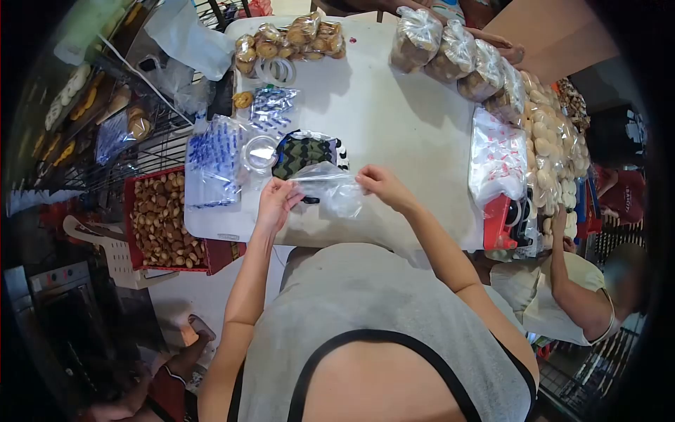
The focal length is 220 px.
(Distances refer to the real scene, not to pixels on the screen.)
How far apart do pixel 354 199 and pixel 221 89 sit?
1.564 feet

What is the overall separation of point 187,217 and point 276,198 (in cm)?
29.5

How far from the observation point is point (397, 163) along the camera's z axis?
536mm

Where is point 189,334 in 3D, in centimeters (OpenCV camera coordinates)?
(-107.1, 91.2, 118.9)

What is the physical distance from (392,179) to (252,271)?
0.304m

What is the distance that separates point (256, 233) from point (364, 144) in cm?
34.7

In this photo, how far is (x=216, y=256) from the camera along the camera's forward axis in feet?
2.550

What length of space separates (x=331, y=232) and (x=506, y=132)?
2.177ft

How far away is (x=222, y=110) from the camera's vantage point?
478 millimetres

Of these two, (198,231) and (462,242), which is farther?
(462,242)

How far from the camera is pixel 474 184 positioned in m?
0.521

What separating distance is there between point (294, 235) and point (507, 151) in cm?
68.4

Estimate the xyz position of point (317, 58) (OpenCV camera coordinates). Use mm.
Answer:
(-39, -445, 499)

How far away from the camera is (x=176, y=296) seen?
1196 mm

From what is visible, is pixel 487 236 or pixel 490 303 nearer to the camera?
pixel 490 303

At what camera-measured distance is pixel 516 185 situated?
412 millimetres

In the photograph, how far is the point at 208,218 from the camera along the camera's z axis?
495mm

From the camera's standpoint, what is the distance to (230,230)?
507mm

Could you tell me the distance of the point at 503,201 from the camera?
46.3 cm

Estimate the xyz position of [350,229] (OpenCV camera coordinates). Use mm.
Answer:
(46, 35, 505)
